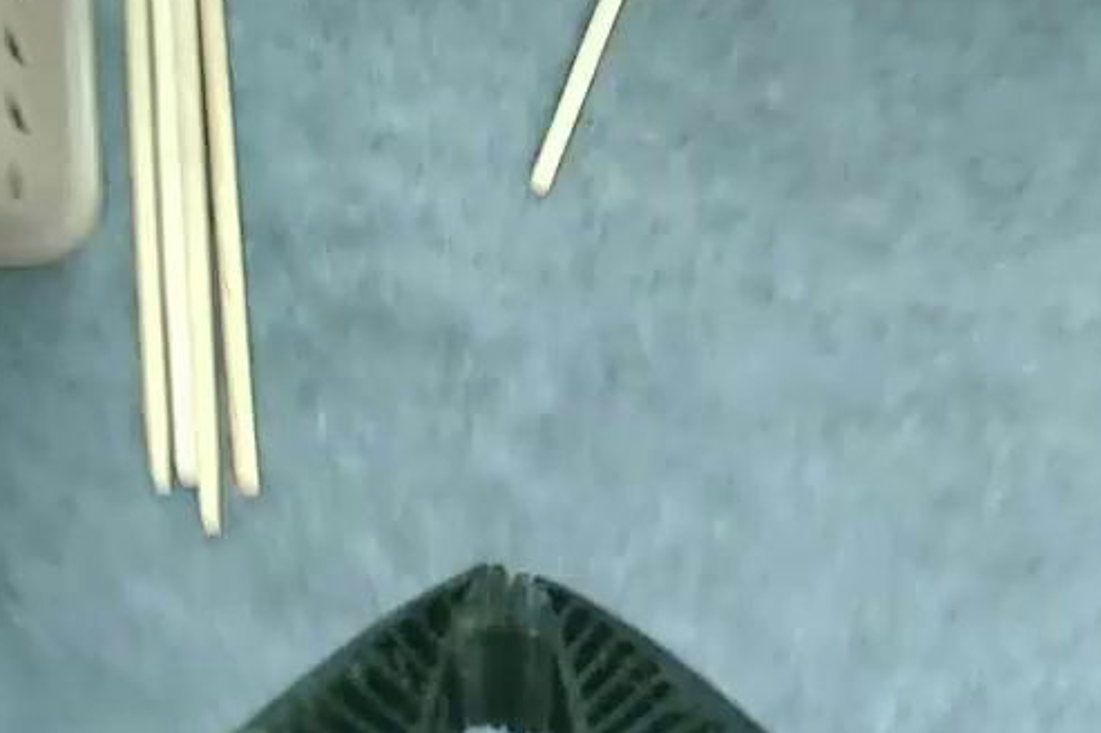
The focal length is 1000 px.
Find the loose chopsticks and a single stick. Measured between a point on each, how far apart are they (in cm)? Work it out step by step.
Loose chopsticks: at (179, 191), depth ~ 25.4 cm
Single stick: at (599, 32), depth ~ 26.1 cm
Offset across the image ~ 11.4 cm
Depth offset = 26.1 - 25.4 = 0.7 cm
Distance = sqrt(offset across the image**2 + depth offset**2) = sqrt(11.4**2 + 0.7**2) = 11.4 cm
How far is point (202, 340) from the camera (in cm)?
25.3
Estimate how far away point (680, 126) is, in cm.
26.3
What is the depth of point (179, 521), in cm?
25.6
